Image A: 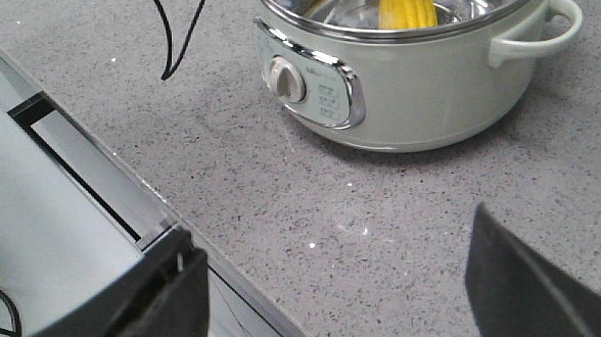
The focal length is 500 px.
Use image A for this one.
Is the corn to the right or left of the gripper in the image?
Right
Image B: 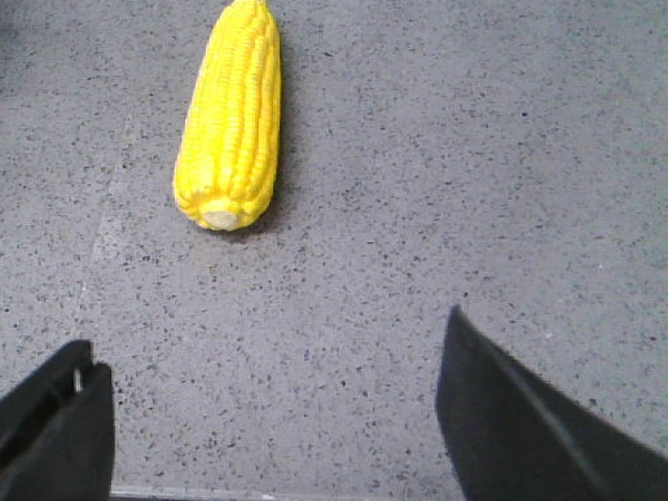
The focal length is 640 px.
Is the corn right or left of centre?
Left
